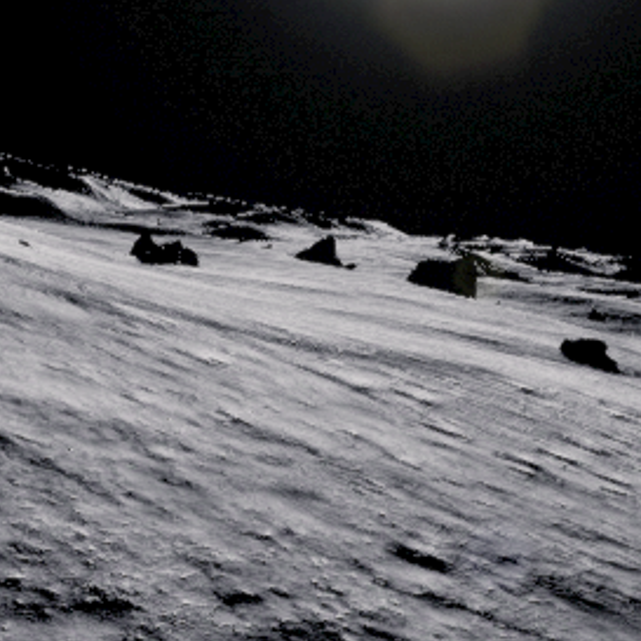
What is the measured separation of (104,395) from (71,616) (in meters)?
6.33

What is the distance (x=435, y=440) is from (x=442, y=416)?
89.1 inches

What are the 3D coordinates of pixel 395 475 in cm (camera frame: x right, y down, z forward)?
(134, 273, 1277)

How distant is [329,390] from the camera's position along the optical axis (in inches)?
693

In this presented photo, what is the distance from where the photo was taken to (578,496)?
14.1m

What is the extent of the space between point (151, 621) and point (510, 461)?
32.1ft

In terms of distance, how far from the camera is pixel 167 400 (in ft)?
45.7

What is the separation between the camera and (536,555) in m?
10.7

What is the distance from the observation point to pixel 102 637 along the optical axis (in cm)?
702

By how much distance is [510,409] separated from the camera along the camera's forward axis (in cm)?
2075

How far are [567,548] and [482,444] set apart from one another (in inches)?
198

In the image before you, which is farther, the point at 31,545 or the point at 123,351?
the point at 123,351

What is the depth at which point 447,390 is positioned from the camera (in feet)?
69.7

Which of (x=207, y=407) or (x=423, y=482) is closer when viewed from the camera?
(x=423, y=482)

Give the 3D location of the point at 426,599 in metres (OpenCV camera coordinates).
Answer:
(1.29, 3.41, 8.72)

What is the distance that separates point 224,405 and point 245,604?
676 centimetres

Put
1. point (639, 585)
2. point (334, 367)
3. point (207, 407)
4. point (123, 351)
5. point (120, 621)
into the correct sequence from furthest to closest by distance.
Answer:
1. point (334, 367)
2. point (123, 351)
3. point (207, 407)
4. point (639, 585)
5. point (120, 621)

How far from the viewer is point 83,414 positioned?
12157 millimetres

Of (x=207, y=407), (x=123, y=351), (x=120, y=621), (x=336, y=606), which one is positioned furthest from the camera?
(x=123, y=351)

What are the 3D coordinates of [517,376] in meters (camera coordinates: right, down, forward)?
(7.85, 2.33, 28.66)

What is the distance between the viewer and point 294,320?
100 feet

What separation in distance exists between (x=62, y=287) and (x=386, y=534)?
14.1 m
